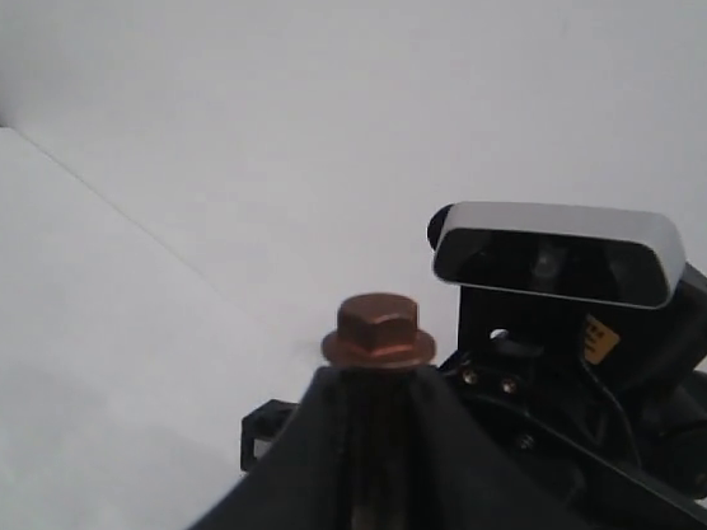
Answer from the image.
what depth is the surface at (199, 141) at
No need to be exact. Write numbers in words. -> Seventy centimetres.
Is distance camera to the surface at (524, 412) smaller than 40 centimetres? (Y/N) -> Y.
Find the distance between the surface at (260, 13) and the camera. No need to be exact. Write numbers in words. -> Sixty-four centimetres.
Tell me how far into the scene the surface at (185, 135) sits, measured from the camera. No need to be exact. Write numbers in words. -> Seventy centimetres.
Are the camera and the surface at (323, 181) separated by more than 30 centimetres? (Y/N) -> Y.
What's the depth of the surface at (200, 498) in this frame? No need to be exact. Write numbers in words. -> Fifty-one centimetres.
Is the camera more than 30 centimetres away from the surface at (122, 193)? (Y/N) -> Y.
